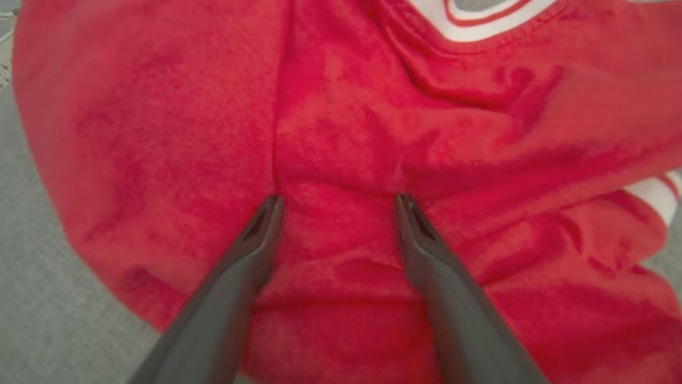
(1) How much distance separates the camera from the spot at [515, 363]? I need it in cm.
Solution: The camera is 5.8 centimeters from the spot at [515, 363].
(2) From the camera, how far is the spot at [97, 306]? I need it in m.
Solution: Its depth is about 0.085 meters.
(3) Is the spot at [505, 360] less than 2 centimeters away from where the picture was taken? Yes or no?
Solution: no
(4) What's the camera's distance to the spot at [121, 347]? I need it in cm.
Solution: Roughly 8.3 centimeters from the viewpoint.
